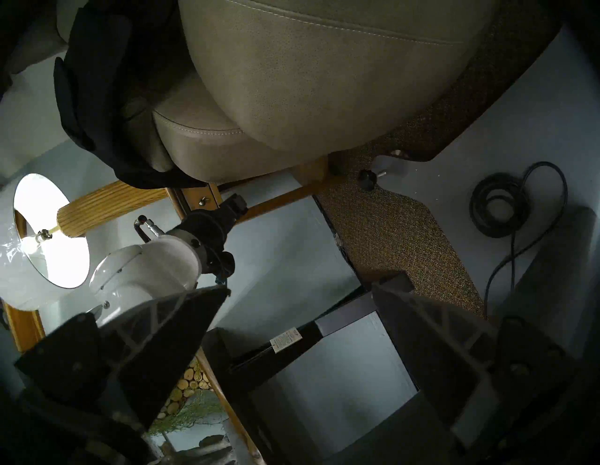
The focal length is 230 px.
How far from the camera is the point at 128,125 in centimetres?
30.1

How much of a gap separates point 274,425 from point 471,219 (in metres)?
1.113

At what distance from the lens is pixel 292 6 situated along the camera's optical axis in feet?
0.463

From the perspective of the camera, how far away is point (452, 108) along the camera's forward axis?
17.88 inches

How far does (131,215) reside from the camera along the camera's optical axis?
1.070 meters

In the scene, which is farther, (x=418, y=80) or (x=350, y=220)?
(x=350, y=220)

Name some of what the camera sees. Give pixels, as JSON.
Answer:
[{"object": "coiled cable", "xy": [499, 207]}]

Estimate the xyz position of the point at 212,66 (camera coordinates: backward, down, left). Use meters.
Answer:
(-0.223, -0.173, 0.090)

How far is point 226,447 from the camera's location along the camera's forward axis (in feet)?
1.934

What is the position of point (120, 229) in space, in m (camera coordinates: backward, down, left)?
(-1.039, 0.009, 0.874)

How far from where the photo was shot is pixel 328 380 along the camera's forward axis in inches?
39.28

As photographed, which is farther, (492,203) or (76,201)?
(76,201)

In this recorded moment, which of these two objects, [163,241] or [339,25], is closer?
[339,25]

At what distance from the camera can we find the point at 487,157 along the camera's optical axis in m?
0.358

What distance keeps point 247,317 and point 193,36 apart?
1.036 m

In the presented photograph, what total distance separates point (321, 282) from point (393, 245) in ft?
1.454

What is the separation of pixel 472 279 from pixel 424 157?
329mm

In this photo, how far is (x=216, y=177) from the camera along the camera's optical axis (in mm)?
390
